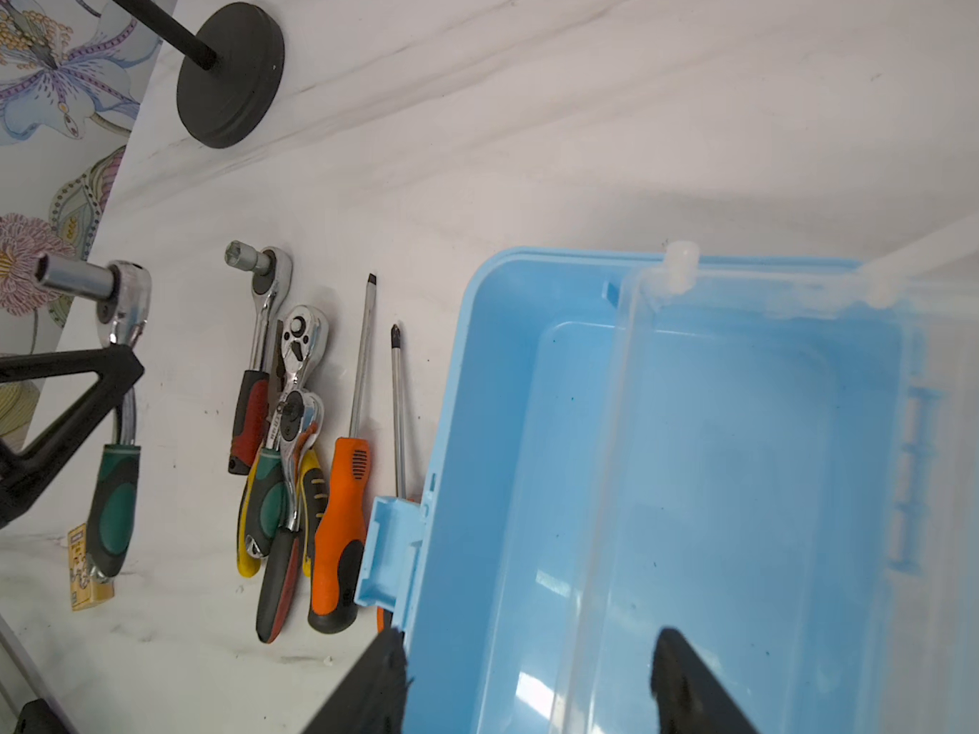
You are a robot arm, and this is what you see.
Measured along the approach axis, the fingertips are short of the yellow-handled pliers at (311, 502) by 6.8 inches.
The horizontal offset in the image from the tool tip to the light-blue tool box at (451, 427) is 1.1 inches left.
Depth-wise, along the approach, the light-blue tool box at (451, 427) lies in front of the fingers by 4.2 inches.
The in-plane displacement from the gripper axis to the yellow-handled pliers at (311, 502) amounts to 5.0 inches left and 4.1 inches down.
